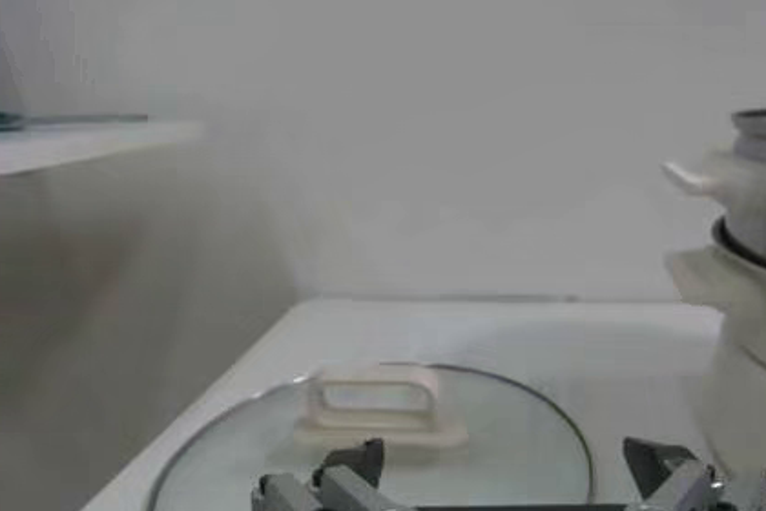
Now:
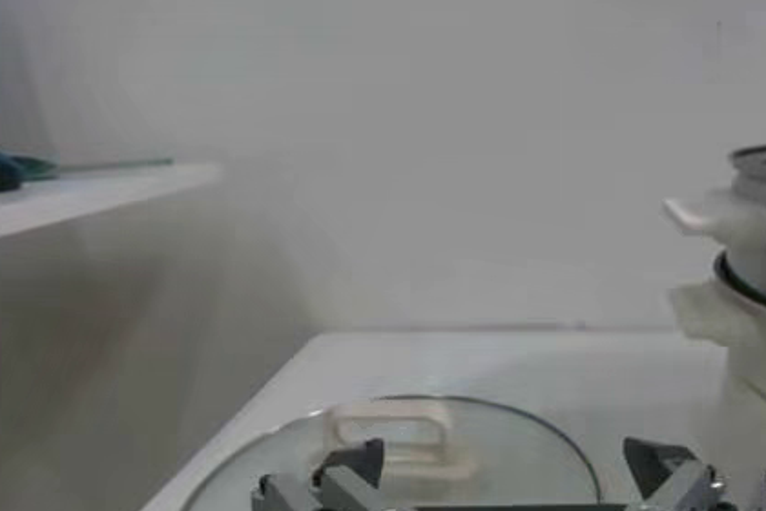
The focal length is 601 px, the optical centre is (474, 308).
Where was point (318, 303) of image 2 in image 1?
[301, 270]
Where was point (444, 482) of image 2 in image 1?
[432, 450]
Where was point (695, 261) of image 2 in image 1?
[693, 227]
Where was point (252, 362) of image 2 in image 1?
[233, 330]
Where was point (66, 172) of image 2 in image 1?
[33, 124]
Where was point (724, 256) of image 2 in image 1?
[723, 221]
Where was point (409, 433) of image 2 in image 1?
[395, 399]
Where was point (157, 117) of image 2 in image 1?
[132, 72]
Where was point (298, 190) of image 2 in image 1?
[280, 152]
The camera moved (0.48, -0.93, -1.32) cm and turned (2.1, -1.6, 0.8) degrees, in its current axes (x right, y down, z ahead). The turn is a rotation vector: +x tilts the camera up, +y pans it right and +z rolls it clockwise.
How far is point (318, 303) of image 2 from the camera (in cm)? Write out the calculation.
In image 1: (301, 270)
Lens distortion: small
Corrected for the turn = (301, 270) rotated by (-2.1, 1.6, -0.8) degrees = (319, 295)
Parallax in y = 295 - 303 = -8 px, too small to triangulate
Depth ≈ 72.0 cm
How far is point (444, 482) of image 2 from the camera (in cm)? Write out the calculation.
In image 1: (432, 450)
Lens distortion: small
Corrected for the turn = (432, 450) rotated by (-2.1, 1.6, -0.8) degrees = (451, 474)
Parallax in y = 474 - 482 = -8 px, too small to triangulate
Depth ≈ 41.2 cm
